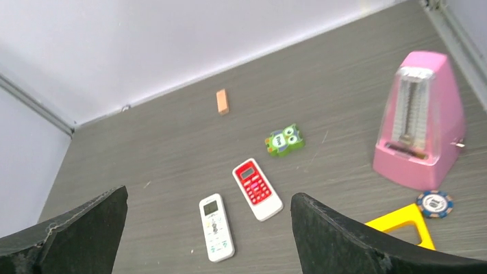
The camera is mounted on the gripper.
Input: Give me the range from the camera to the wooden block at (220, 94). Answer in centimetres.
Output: Estimated at 77.1 cm.
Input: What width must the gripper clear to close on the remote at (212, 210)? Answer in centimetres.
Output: I'd say 5.1 cm.
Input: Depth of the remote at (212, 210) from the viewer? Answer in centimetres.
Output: 58.3 cm, roughly.
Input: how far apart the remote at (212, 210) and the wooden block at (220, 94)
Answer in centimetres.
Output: Estimated: 33.1 cm.
